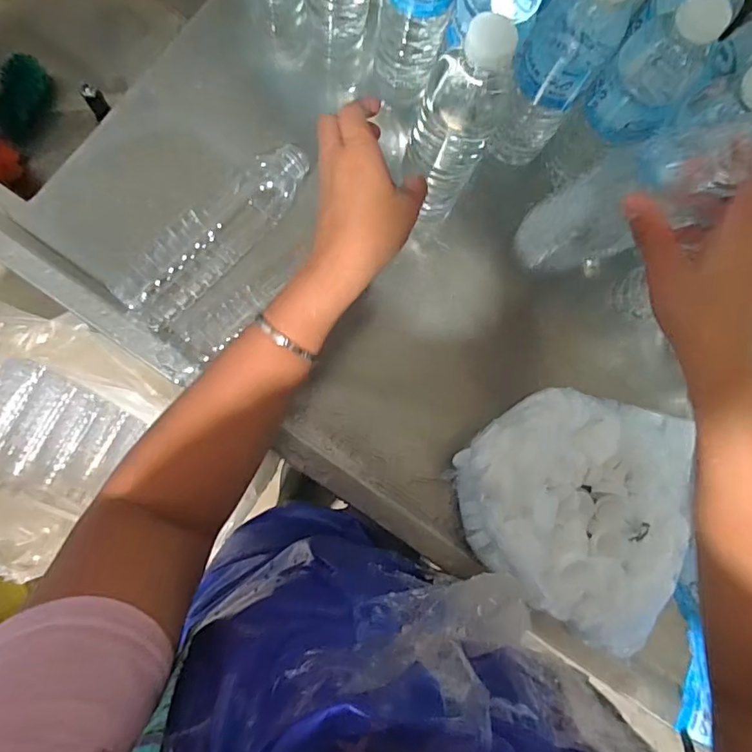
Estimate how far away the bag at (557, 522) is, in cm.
45.8
